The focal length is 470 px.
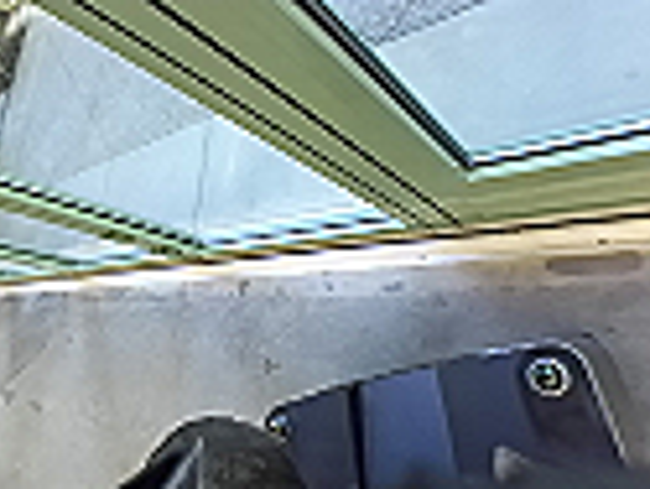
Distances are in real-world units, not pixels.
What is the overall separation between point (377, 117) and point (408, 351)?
0.650 meters

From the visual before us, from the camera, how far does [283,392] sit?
132.2 cm

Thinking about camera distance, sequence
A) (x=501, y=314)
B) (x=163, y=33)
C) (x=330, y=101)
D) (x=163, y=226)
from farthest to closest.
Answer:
(x=163, y=226)
(x=501, y=314)
(x=330, y=101)
(x=163, y=33)

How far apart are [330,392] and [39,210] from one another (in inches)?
35.66

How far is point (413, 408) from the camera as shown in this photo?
0.880m

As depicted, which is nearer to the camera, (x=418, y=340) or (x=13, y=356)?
(x=418, y=340)

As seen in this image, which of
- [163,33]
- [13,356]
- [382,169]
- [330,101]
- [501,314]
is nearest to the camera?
[163,33]

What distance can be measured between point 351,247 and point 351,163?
503 millimetres

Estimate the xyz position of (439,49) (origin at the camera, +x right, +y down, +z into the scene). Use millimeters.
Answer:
(308, -530, 1305)

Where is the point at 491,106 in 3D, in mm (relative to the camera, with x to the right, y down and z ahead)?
(398, -333, 1169)

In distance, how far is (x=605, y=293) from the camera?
3.144 feet

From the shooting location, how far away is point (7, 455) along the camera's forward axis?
230.0 cm

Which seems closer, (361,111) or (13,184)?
(361,111)

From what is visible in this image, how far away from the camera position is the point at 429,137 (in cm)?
75.0

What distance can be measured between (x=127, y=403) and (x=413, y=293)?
1.265 m

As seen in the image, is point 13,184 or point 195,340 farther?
point 195,340

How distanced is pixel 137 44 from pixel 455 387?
714 millimetres

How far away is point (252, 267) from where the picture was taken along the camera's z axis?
1.530m

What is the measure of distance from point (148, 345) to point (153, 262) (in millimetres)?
327

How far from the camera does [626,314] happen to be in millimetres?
933

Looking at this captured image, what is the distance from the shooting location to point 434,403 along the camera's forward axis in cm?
85.3

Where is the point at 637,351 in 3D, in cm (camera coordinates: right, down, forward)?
(56.9, 19.6, 91.2)

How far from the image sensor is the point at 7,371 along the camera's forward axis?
2.561 m
